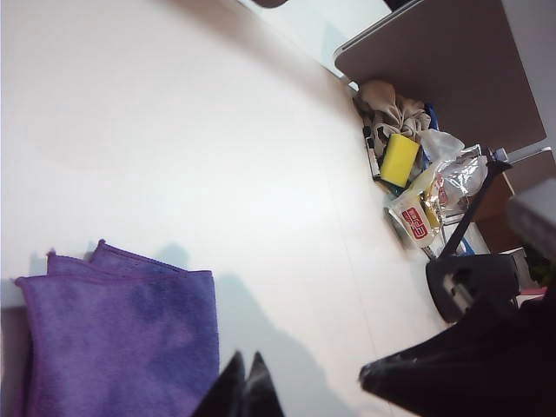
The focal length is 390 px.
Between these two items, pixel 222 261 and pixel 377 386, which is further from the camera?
pixel 222 261

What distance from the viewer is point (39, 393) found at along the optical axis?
0.733 ft

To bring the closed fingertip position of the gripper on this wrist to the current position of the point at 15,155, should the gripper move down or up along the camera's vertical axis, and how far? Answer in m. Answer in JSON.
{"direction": "up", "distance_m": 0.078}

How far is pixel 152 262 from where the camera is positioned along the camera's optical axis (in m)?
0.346

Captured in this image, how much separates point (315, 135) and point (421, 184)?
283mm

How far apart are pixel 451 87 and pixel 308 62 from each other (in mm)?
409

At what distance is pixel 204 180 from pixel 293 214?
16.1cm

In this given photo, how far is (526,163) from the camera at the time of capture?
143.6 centimetres

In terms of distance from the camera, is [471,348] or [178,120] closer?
[471,348]

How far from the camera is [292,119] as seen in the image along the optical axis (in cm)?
65.7

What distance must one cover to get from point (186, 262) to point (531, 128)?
49.57 inches

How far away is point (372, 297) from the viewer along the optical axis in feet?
2.176

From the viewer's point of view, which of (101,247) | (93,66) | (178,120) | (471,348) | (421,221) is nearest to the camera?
(471,348)

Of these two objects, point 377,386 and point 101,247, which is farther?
point 101,247

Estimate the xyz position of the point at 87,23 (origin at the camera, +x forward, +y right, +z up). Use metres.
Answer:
(0.387, -0.193, 0.181)

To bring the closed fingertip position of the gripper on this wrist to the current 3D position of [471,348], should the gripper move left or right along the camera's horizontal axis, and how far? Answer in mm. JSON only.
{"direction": "right", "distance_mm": 104}

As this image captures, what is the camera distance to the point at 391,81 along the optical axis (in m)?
0.929

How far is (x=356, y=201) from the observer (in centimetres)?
75.2

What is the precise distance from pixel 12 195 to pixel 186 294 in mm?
148

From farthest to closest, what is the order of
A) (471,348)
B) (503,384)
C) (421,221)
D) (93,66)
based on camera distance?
(421,221), (93,66), (471,348), (503,384)

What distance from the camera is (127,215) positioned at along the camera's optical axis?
1.143 ft

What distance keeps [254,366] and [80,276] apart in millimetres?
207

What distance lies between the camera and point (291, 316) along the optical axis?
0.478 metres

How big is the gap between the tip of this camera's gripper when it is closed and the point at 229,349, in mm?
312

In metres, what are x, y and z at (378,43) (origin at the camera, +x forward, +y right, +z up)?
(0.808, 0.189, 0.340)

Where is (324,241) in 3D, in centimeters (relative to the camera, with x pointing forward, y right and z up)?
(60.3, 6.0, -4.8)

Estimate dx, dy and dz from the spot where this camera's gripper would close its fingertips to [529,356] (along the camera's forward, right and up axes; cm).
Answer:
(8.4, 12.0, -2.9)
